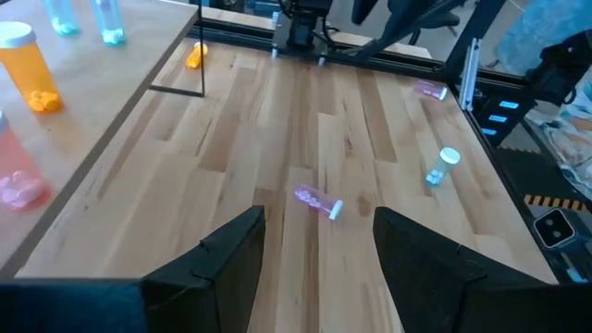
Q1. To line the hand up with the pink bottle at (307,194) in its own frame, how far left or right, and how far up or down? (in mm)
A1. You'd move 2 millimeters right and 119 millimeters down.

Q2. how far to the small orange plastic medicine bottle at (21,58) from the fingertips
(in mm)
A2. Distance is 245 millimeters.

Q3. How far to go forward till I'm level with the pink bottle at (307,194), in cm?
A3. 27.9 centimeters or so.

